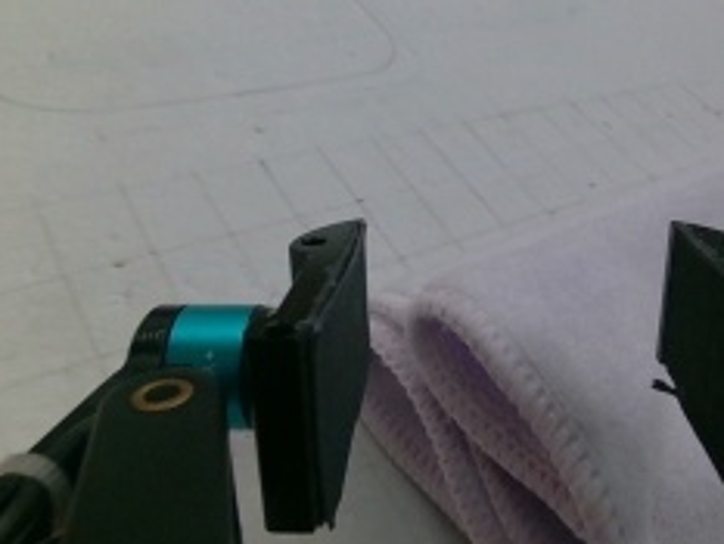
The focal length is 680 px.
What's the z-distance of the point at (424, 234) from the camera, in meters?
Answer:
about 0.196 m
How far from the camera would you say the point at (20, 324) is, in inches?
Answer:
about 6.0 in
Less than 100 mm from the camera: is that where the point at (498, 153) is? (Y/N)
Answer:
N
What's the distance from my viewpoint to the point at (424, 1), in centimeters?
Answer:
about 29.6 cm
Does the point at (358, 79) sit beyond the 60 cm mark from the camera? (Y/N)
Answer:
N
